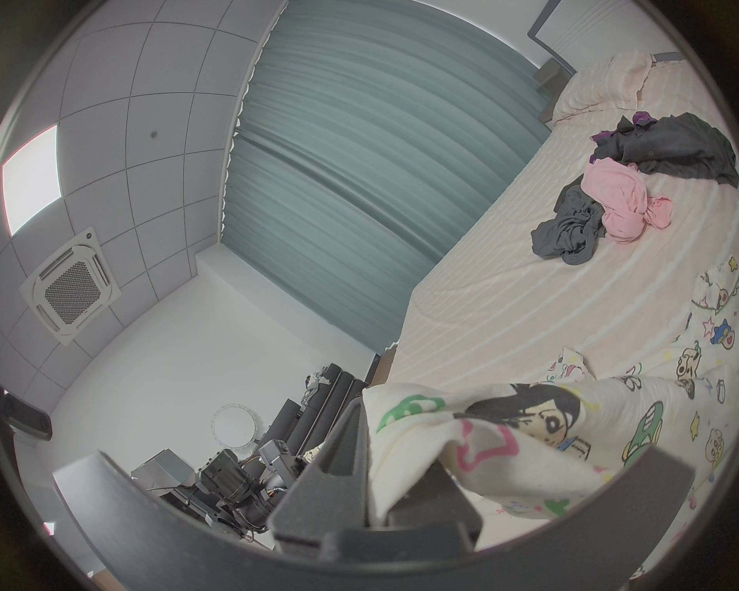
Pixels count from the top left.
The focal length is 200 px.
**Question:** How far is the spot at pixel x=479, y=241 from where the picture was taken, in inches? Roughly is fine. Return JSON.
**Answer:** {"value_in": 37}

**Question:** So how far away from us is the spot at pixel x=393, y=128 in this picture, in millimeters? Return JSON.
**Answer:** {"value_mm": 1216}

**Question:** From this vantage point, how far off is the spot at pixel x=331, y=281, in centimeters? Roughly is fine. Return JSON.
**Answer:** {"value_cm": 228}

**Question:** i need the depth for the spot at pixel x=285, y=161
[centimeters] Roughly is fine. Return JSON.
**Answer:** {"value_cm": 161}

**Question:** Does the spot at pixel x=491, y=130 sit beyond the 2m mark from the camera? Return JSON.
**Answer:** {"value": false}

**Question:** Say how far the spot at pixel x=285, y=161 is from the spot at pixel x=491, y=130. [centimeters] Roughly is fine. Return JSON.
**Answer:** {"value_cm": 178}

